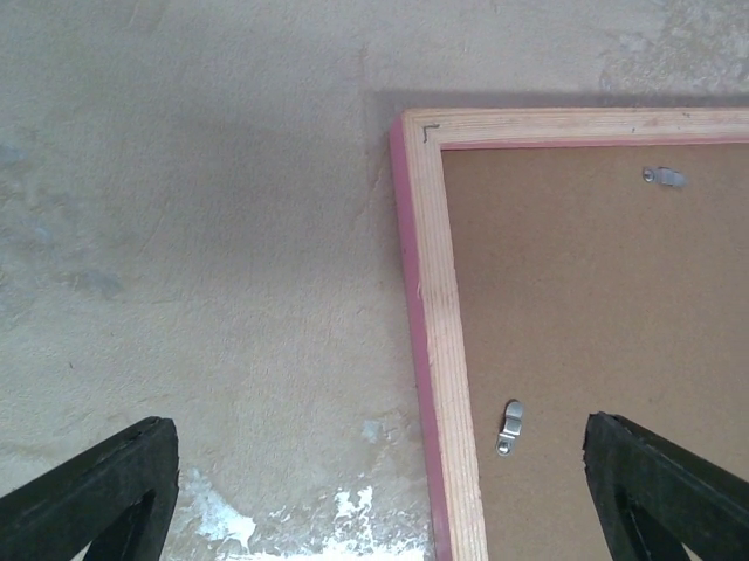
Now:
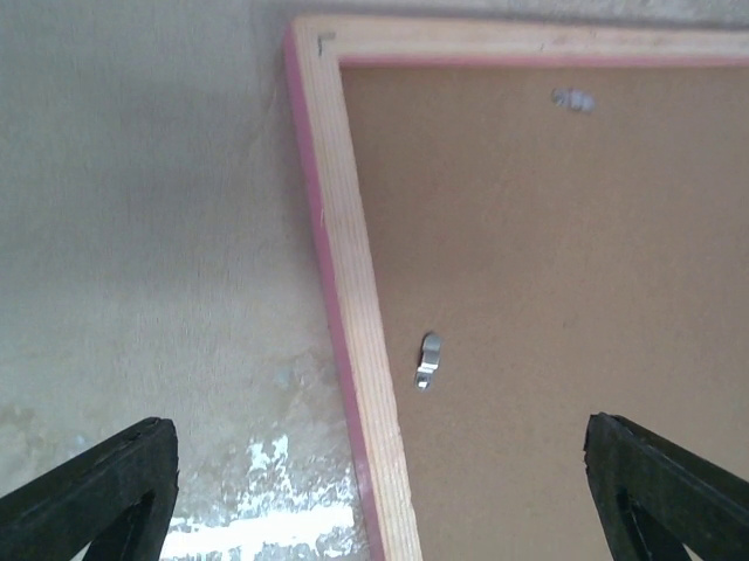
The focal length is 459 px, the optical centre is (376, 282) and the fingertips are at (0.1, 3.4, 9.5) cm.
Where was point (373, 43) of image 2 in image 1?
[473, 131]
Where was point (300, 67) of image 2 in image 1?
[406, 154]
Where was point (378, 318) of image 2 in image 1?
[465, 381]
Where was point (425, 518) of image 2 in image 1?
out of view
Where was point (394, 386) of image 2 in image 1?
[477, 449]
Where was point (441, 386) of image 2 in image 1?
[522, 453]
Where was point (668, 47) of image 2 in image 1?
out of view
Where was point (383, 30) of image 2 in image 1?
[482, 120]
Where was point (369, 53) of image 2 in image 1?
[468, 139]
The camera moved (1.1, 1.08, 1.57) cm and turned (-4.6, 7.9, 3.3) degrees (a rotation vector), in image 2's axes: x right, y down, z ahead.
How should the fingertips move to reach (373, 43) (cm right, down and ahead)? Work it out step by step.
In image 1: (473, 131)
Lens distortion: small
With the camera's turn undone = (473, 131) rotated by (4.6, -7.9, -3.3) degrees = (400, 89)
Parallax in y = 89 - 43 = 46 px
Pixels from centre = 89 - 282 = -193 px
Depth = (focal length * move down - pixels from centre * move ahead) / parallax = (459 * 1.08 - (-193) * 1.57) / 46 = (495.72 - (-303.01)) / 46 = 798.73 / 46 = 17.4 cm
Right of the camera = (x - centre x) * depth / focal length = (373 - 376) * 17.4 / 459 = -0.1 cm
Down from the camera = (y - centre y) * depth / focal length = (43 - 282) * 17.4 / 459 = -9.1 cm
Offset = (right, down, depth) - fingertips = (-0.1, -9.1, 17.4) - (0.1, 3.4, 9.5) = (-0.2, -12.5, 7.9) cm
If I closed now, would that point be between the fingertips? no
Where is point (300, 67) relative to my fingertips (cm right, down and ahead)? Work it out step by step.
In image 1: (406, 154)
Lens distortion: small
With the camera's turn undone = (406, 154) rotated by (4.6, -7.9, -3.3) degrees = (334, 113)
Parallax in y = 113 - 67 = 46 px
Pixels from centre = 113 - 282 = -169 px
Depth = (focal length * move down - pixels from centre * move ahead) / parallax = (459 * 1.08 - (-169) * 1.57) / 46 = (495.72 - (-265.33)) / 46 = 761.05 / 46 = 16.5 cm
Right of the camera = (x - centre x) * depth / focal length = (300 - 376) * 16.5 / 459 = -2.7 cm
Down from the camera = (y - centre y) * depth / focal length = (67 - 282) * 16.5 / 459 = -7.7 cm
Offset = (right, down, depth) - fingertips = (-2.7, -7.7, 16.5) - (0.1, 3.4, 9.5) = (-2.8, -11.1, 7.0) cm
If I closed now, would that point be between the fingertips? no
